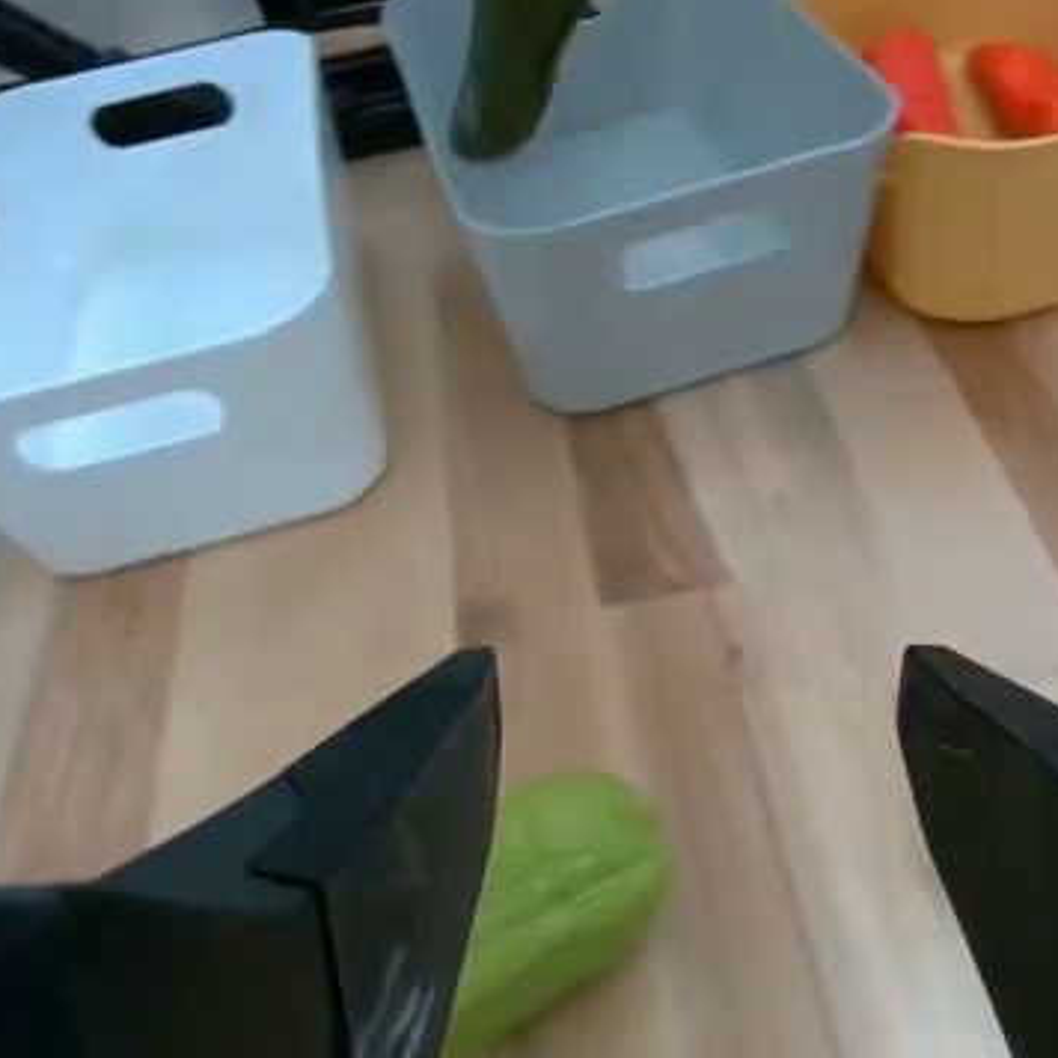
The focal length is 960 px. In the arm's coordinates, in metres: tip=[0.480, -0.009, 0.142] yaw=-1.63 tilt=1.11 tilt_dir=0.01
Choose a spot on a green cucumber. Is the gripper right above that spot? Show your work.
Green cucumber: at (578, 860)
Where the gripper would land: (746, 1038)
Offset right in the picture ≈ -0.032 m
Offset up in the picture ≈ 0.025 m
Picture right, in the arm's axes = (cos(yaw), sin(yaw)) = (cos(-1.63), sin(-1.63)) = (-0.059, -0.998)
Picture up, in the arm's axes = (-sin(yaw), cos(yaw)) = (0.998, -0.059)
Move = offset right * picture right + offset up * picture up = -0.032 * (-0.059, -0.998) + 0.025 * (0.998, -0.059) = (0.027, 0.030) m
Target = tip + move = (0.480, -0.009) + (0.027, 0.030) = (0.507, 0.021) m
Length of the move = sqrt(0.027^2 + 0.030^2) = 0.040 m
Lined up (within 0.02 m)? 0.040 >= 0.02, so no
